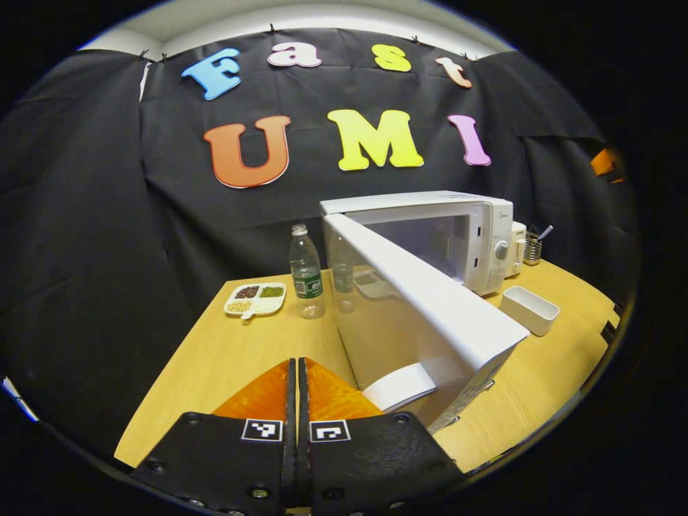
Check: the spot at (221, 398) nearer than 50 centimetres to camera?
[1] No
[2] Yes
2
